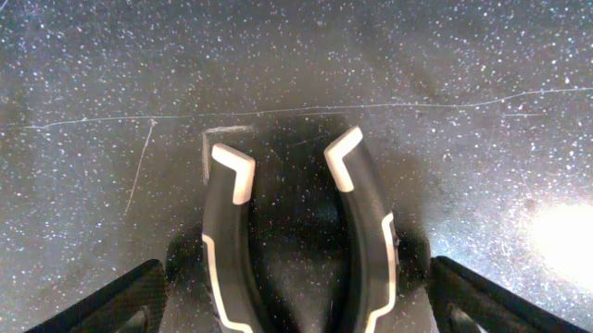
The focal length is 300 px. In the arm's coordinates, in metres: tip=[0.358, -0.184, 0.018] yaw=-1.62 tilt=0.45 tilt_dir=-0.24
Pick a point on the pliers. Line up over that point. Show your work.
Pliers: pixel (227, 230)
Going straight down, the gripper lands at: (290, 274)
Offset right in the image ≈ -0.019 m
Offset up in the image ≈ 0.017 m
Image right, in the arm's axes = (cos(yaw), sin(yaw)) = (cos(-1.62), sin(-1.62)) = (-0.049, -0.999)
Image up, in the arm's axes = (-sin(yaw), cos(yaw)) = (0.999, -0.049)
Move = offset right * image right + offset up * image up = -0.019 * (-0.049, -0.999) + 0.017 * (0.999, -0.049) = (0.018, 0.018) m
New position = tip + move = (0.358, -0.184) + (0.018, 0.018) = (0.376, -0.166) m
Distance to move = sqrt(0.018^2 + 0.018^2) = 0.025 m
Already lined up (within 0.02 m)? 0.025 >= 0.02, so no
